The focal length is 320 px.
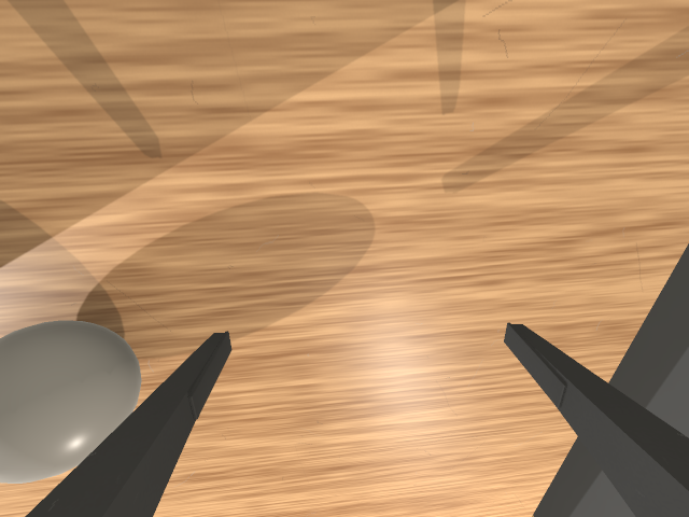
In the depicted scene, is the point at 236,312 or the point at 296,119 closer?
the point at 296,119

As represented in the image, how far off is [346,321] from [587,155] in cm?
14.6

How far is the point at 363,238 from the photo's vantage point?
6.27 inches

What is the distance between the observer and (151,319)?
0.17m

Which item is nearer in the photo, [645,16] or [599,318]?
[645,16]

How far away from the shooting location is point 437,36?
0.394 ft

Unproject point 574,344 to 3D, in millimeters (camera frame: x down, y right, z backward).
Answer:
(58, 155, -214)

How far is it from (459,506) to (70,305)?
1.228 ft

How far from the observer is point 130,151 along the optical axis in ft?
0.42

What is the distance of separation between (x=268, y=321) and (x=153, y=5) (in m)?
0.14

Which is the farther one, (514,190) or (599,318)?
(599,318)

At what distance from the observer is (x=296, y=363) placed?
19.8cm

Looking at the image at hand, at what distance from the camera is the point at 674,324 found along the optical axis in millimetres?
352

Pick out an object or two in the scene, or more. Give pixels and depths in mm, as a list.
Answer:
- ball (61, 395): 124 mm

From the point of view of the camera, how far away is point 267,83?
0.12 meters

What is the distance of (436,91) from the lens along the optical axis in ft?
0.42

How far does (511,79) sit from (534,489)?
1.232ft

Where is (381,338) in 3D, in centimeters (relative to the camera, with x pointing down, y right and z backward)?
(4.9, 2.3, -19.4)
